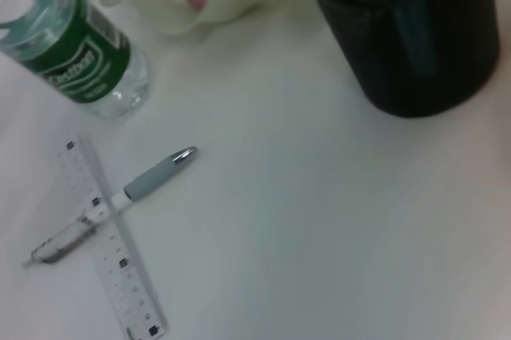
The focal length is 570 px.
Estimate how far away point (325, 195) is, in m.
0.325
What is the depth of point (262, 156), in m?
0.351
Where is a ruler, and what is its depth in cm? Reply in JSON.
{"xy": [124, 276], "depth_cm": 36.5}
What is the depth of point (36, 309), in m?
0.387
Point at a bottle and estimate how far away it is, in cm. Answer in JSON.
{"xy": [419, 55], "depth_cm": 26.7}
